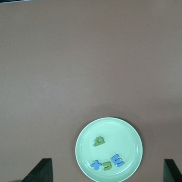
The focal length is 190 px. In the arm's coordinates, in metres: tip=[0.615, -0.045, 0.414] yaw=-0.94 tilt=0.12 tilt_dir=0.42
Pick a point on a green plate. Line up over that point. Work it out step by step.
Green plate: at (123, 135)
Going straight down, the gripper lands at: (113, 122)
Error right in the image ≈ 0.029 m
Error up in the image ≈ -0.040 m
Image right, in the arm's axes = (cos(yaw), sin(yaw)) = (cos(-0.94), sin(-0.94)) = (0.590, -0.808)
Image up, in the arm's axes = (-sin(yaw), cos(yaw)) = (0.808, 0.590)
Move = error right · image right + error up · image up = 0.029 · (0.590, -0.808) + (-0.040) · (0.808, 0.590) = (-0.015, -0.047) m
Goal = tip + move = (0.615, -0.045) + (-0.015, -0.047) = (0.600, -0.092) m
Distance to move = √((-0.015)² + (-0.047)²) = 0.049 m
Lined up to begin with (within 0.02 m)? 0.049 ≥ 0.02, so no
